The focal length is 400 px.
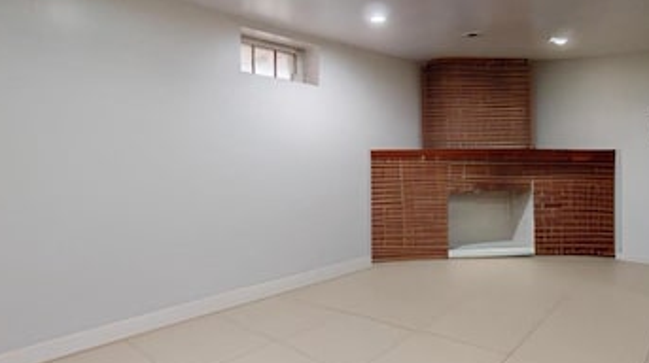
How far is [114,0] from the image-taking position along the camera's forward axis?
2.82m

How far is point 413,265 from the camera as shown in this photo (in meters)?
4.63

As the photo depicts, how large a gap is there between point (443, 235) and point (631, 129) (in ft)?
8.55

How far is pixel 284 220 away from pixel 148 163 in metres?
1.32

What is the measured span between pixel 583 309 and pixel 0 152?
164 inches

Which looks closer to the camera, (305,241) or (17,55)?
(17,55)

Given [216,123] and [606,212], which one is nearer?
[216,123]

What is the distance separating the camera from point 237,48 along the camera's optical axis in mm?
3451

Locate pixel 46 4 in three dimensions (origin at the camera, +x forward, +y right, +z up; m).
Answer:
(2.58, -1.68, 1.11)

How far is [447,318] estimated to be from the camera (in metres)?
3.06

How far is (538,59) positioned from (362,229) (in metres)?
3.19

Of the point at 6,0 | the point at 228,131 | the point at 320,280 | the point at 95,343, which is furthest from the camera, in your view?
the point at 320,280

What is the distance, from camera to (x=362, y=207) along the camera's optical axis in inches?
181

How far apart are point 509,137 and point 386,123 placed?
164 centimetres

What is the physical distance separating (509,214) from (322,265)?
9.41ft

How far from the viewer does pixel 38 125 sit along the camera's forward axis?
2635 mm

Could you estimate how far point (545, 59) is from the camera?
187 inches

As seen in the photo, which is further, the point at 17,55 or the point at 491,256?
the point at 491,256

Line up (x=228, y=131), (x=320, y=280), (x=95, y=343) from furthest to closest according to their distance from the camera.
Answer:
1. (x=320, y=280)
2. (x=228, y=131)
3. (x=95, y=343)

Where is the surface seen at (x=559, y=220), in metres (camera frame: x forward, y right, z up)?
(4.72, 2.97, -0.47)

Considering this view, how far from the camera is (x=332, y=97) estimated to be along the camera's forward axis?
4.17 metres

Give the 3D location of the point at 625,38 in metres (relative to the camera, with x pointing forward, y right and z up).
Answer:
(3.66, 3.16, 1.49)

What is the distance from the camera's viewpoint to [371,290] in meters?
3.85
